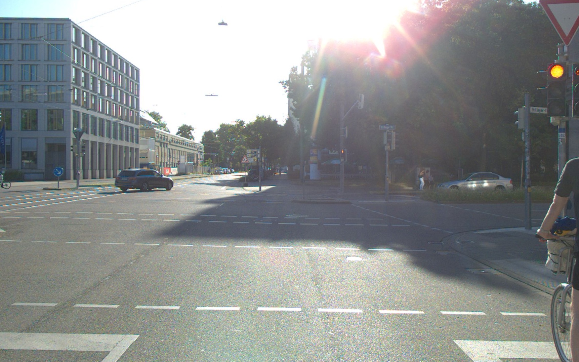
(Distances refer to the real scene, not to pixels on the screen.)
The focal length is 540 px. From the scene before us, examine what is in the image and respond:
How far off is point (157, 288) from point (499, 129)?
4009cm

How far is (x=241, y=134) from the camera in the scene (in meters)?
78.7

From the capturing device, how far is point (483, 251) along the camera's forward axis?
10871 millimetres

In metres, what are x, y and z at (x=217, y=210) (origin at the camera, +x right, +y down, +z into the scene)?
(-2.69, 1.06, 20.37)

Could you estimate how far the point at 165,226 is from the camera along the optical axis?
585 inches

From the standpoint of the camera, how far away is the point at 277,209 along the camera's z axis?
2111 cm

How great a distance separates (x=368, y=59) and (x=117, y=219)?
104ft

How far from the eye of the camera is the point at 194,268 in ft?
28.8

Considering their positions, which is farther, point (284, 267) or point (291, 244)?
point (291, 244)

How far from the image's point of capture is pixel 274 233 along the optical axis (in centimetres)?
1376

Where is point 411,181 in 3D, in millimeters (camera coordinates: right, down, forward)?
(10961, 39, 48669)

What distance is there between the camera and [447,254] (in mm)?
10815

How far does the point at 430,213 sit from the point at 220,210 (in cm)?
773

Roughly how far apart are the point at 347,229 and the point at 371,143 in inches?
1198

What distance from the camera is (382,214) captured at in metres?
19.4

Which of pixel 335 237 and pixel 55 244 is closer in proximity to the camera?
pixel 55 244

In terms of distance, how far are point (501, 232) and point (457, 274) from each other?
5.92m

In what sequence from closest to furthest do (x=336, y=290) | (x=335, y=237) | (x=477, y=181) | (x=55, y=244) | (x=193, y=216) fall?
(x=336, y=290)
(x=55, y=244)
(x=335, y=237)
(x=193, y=216)
(x=477, y=181)

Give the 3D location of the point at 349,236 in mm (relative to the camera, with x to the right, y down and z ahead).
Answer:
(1499, 1309, 13447)

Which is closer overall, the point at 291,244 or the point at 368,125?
the point at 291,244

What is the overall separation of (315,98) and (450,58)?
11890 millimetres

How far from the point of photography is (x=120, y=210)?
19.6 metres

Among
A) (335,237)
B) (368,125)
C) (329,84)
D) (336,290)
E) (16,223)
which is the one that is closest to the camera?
(336,290)
